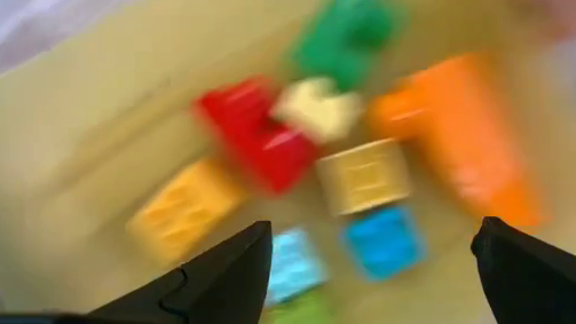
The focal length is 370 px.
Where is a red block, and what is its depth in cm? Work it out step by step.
Location: (273, 149)
Opposite edges: (224, 89), (300, 174)
Size in the image = sqrt((300 - 224)^2 + (174 - 89)^2) = 114 px
True size: about 5.9 cm
Distance = focal length * true size / size in the image = 370 * 5.9 / 114 = 19.1 cm
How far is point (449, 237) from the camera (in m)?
0.221
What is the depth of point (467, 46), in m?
0.220
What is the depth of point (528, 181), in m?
0.220
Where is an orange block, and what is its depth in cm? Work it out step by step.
Location: (443, 112)
Opposite edges: (418, 72), (480, 215)
Size in the image = sqrt((480 - 418)^2 + (215 - 72)^2) = 156 px
True size: about 8.0 cm
Distance = focal length * true size / size in the image = 370 * 8.0 / 156 = 19.0 cm
